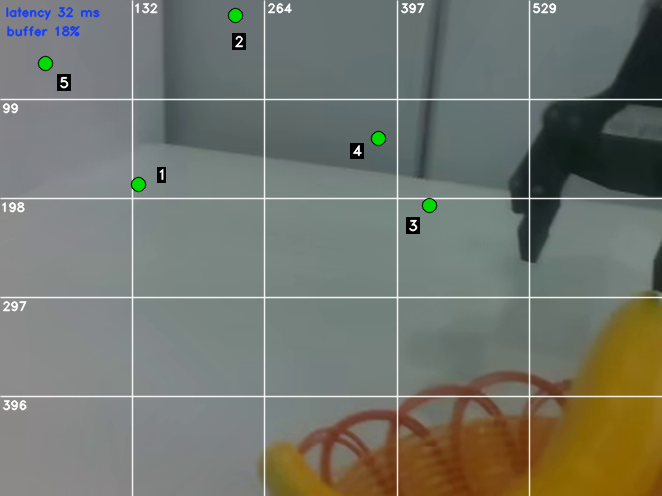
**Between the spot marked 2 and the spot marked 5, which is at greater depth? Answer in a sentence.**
The spot marked 2 is further away.

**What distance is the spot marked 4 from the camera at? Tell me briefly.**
93.5cm or so.

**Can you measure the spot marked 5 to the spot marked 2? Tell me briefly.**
Just about 22.7cm.

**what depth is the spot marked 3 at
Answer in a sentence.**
It's roughly 78.0cm from the lens.

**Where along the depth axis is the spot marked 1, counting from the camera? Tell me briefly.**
Depth: 79.8cm.

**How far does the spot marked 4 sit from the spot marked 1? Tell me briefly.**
Roughly 24.4cm.

